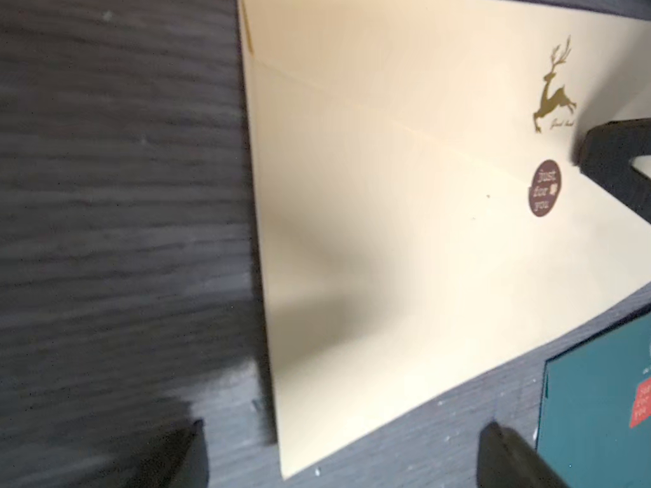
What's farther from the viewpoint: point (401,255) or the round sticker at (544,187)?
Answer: round sticker at (544,187)
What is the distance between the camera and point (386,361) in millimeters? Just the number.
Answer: 126
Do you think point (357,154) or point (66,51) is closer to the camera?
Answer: point (66,51)
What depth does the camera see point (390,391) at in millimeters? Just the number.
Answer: 129
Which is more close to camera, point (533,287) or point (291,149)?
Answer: point (291,149)
